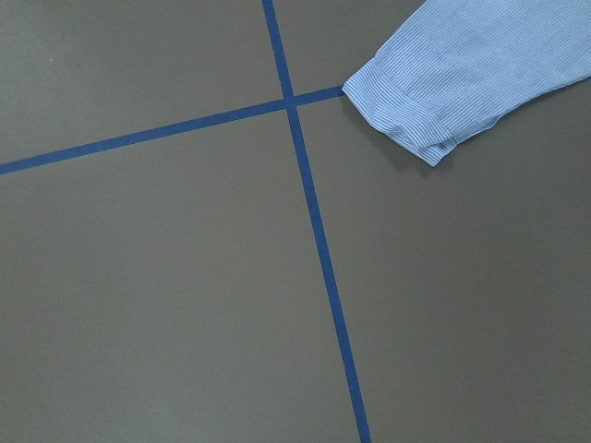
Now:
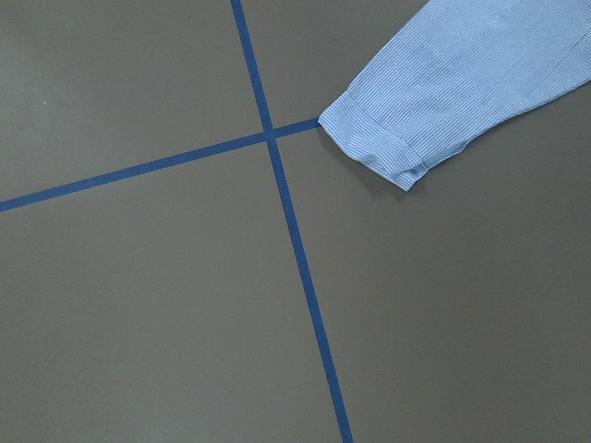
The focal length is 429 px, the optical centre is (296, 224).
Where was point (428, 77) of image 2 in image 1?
[460, 46]
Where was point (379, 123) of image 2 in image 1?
[407, 93]
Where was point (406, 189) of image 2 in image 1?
[433, 164]
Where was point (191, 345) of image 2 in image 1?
[201, 321]
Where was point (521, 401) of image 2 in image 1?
[543, 389]
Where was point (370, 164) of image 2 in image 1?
[396, 137]
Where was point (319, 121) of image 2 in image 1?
[343, 89]
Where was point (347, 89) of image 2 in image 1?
[374, 57]
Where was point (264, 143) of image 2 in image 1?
[284, 111]
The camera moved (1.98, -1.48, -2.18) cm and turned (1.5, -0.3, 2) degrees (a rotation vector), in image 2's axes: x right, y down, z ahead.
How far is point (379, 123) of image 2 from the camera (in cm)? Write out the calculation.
Same point in image 1: (407, 93)
Lens distortion: small
Without the rotation = (407, 93) rotated by (-1.5, 0.3, -2) degrees = (404, 101)
Shift in x = 404 − 379 = 25 px
Pixels from centre = 404 − 296 = 108 px
Depth = (focal length × move right − pixels from centre × move ahead) / shift = (429 × 1.98 − 108 × (-2.18)) / 25 = (849.42 − (-235.44)) / 25 = 1084.86 / 25 = 43.4 cm
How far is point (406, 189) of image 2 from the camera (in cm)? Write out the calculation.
Same point in image 1: (433, 164)
Lens distortion: small
Without the rotation = (433, 164) rotated by (-1.5, 0.3, -2) degrees = (433, 171)
Shift in x = 433 − 406 = 27 px
Pixels from centre = 433 − 296 = 137 px
Depth = (focal length × move right − pixels from centre × move ahead) / shift = (429 × 1.98 − 137 × (-2.18)) / 27 = (849.42 − (-298.66)) / 27 = 1148.08 / 27 = 42.5 cm
